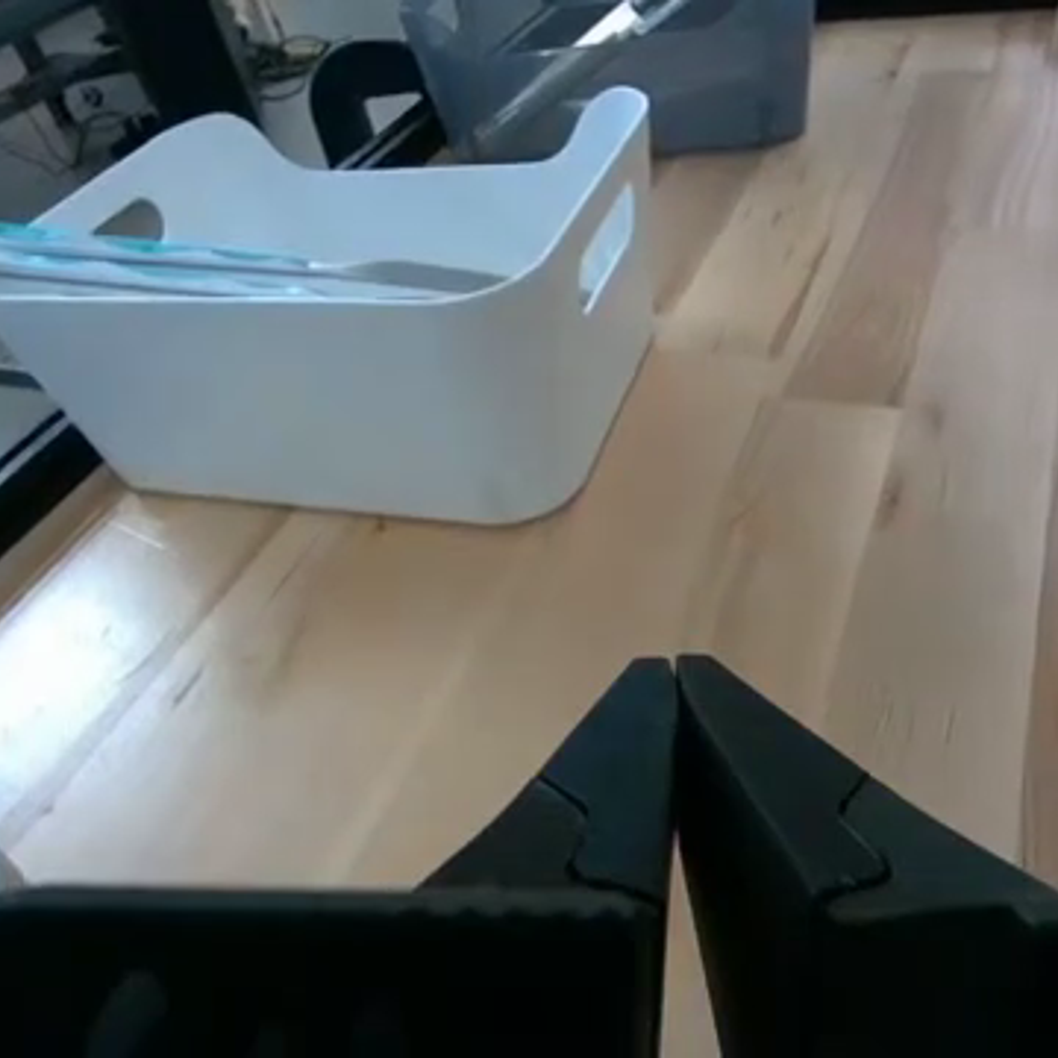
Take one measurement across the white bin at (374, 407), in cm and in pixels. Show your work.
Physical size ≈ 20.2 cm
Opposite edges: (7, 342), (649, 299)
Apparent size = √((649 − 7)² + (342 − 299)²) = 643 px
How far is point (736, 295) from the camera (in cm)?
36.1
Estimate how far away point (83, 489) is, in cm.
34.2
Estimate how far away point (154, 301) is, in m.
0.256
